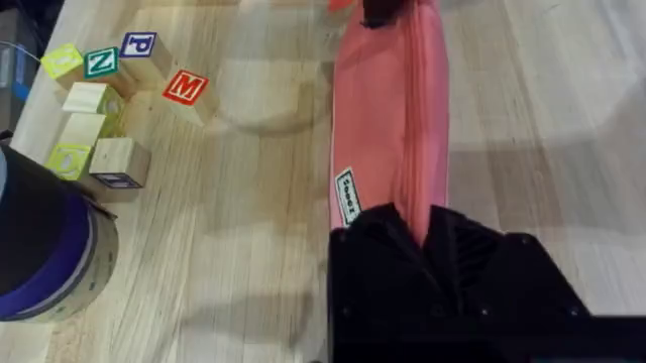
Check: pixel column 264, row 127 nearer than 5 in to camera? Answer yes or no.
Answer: no
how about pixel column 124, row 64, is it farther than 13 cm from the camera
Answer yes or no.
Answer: yes
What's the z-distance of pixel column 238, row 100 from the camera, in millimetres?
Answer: 327 mm
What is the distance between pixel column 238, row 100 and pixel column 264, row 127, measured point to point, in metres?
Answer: 0.039 m
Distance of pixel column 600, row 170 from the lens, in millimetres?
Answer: 279 mm
